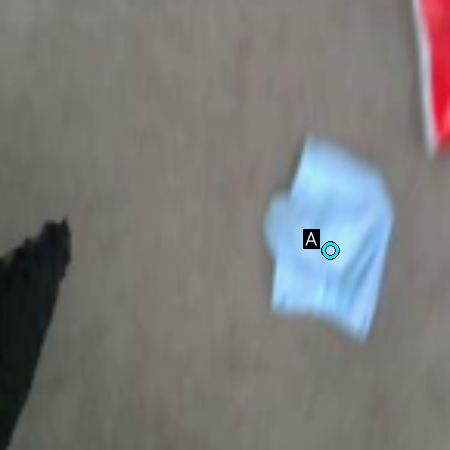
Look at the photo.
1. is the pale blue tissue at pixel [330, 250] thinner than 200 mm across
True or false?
true
